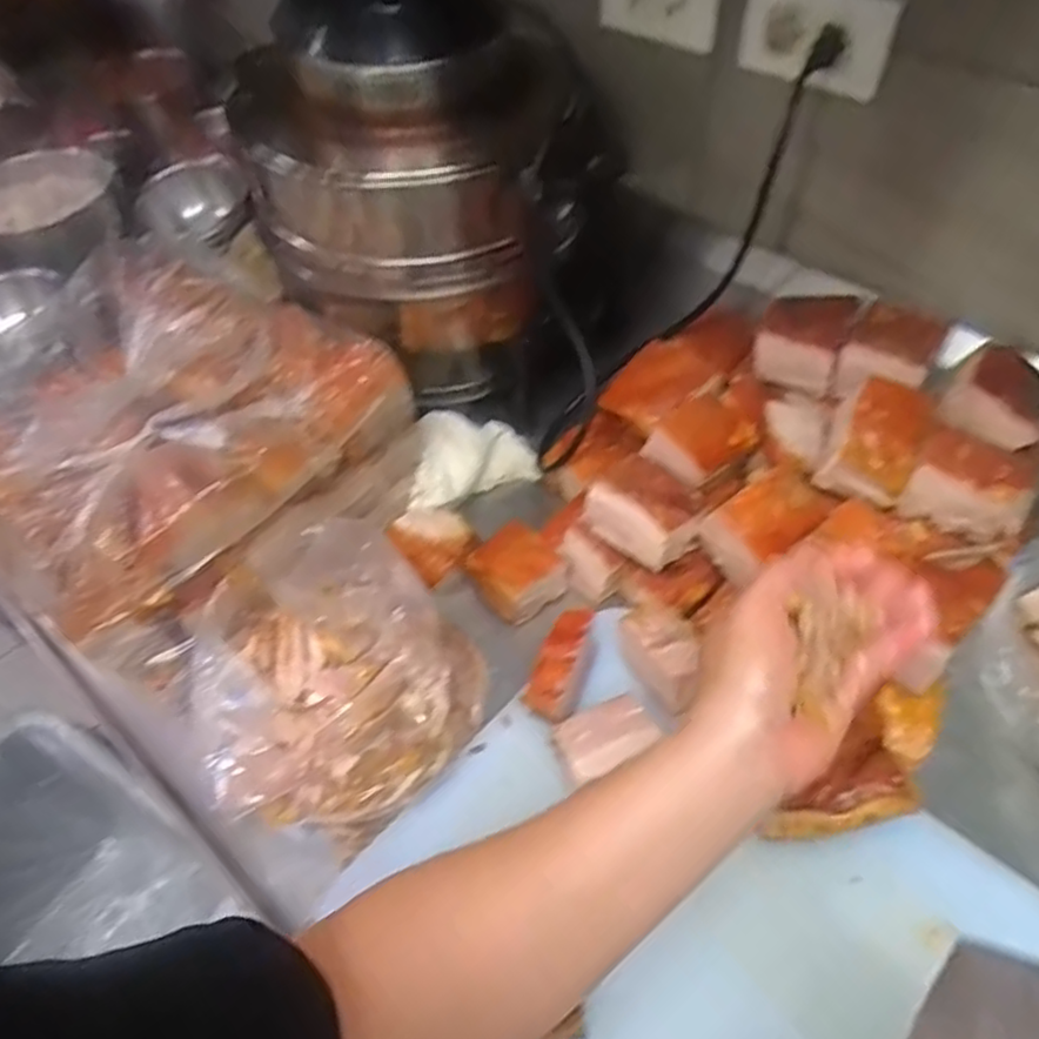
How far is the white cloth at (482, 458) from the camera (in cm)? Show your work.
Edges: (415, 472), (540, 472)
Physical size: about 12.6 cm
Size in pixels = 540 - 415 = 125 px
Focal length: about 760 px
Distance = focal length * physical size / size in pixels = 760 * 12.6 / 125 = 76.6 cm
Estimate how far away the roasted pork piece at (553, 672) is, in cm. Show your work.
Edges: (584, 607), (541, 718)
Physical size: about 9.0 cm
Size in pixels = sqrt((584 - 541)^2 + (718 - 607)^2) = 119 px
Distance = focal length * physical size / size in pixels = 760 * 9.0 / 119 = 57.5 cm
